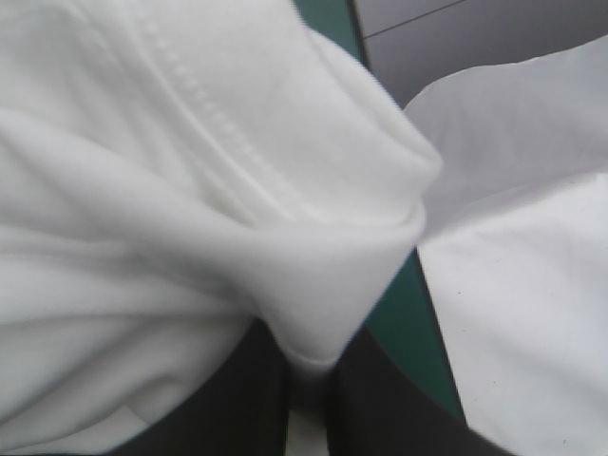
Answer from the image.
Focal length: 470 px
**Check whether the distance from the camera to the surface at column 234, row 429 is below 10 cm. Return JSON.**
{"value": true}

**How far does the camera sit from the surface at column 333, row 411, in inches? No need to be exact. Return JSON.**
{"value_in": 4}

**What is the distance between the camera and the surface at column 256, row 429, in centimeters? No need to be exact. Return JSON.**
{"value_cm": 7}

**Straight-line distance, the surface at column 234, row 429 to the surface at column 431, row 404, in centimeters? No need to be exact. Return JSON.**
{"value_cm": 3}

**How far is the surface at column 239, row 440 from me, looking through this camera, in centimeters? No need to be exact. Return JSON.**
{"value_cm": 6}

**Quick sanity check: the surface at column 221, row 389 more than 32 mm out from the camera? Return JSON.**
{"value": true}

